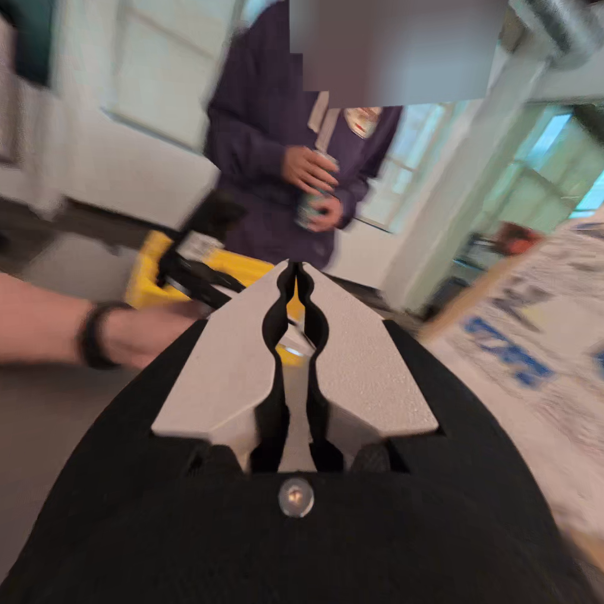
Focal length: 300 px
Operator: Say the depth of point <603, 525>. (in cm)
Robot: 28.5cm
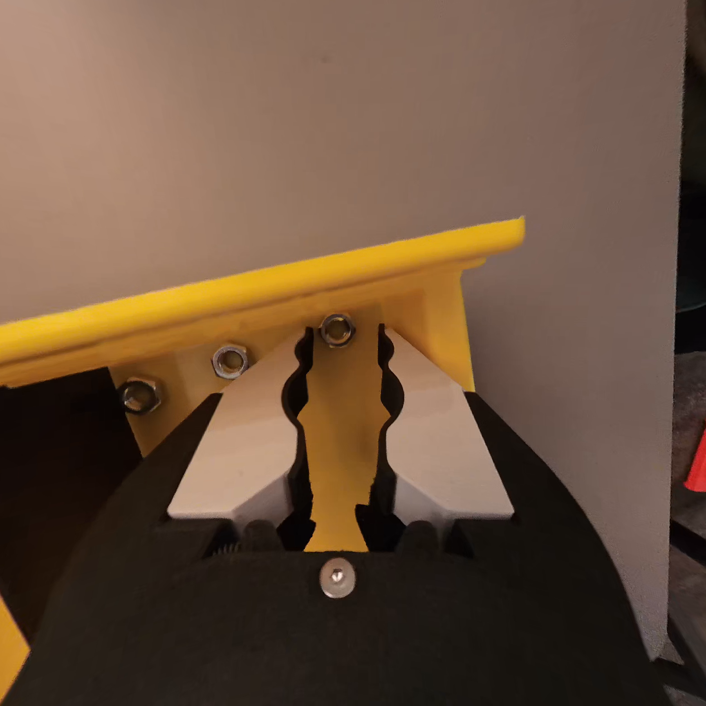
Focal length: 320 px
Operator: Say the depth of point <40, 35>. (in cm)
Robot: 12.0cm
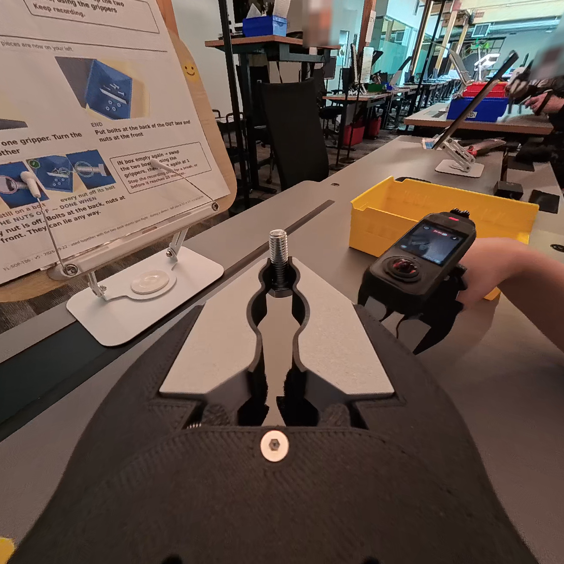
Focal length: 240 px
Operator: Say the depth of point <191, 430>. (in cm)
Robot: 5.3cm
